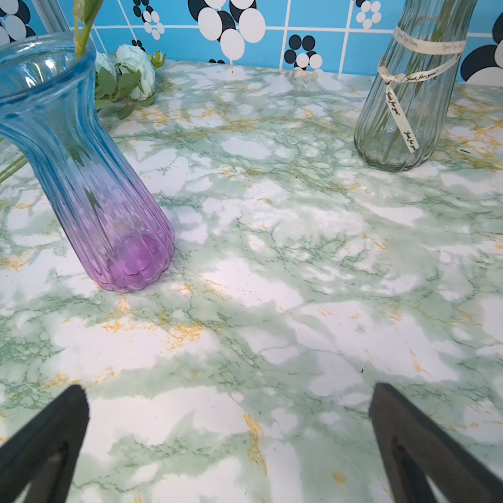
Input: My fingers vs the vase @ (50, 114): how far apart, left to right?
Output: Left 11.1 centimeters
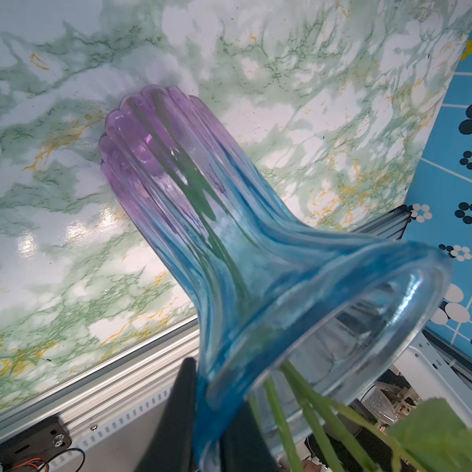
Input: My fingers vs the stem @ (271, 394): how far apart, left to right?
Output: Right 2.5 centimeters
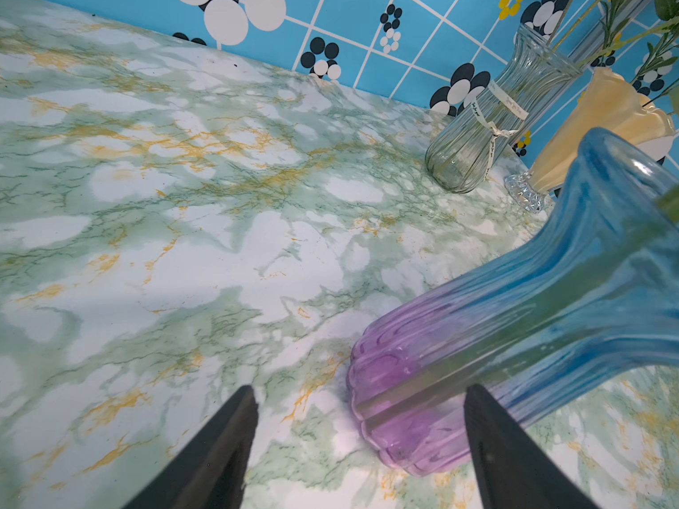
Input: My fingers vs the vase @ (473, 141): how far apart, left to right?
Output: Right 17.4 centimeters
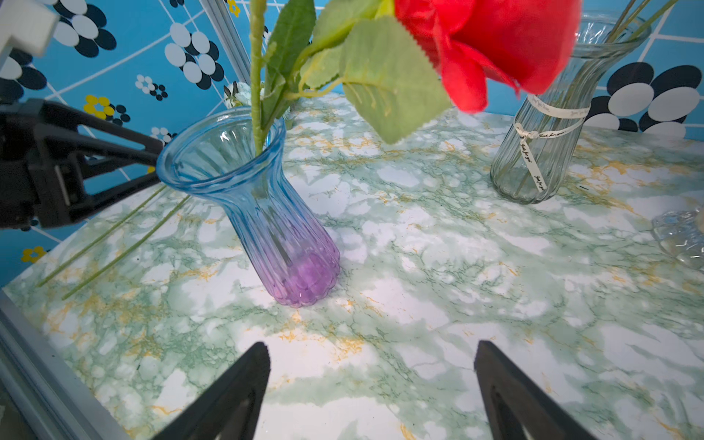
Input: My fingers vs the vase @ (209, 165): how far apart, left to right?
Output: Left 14.6 centimeters
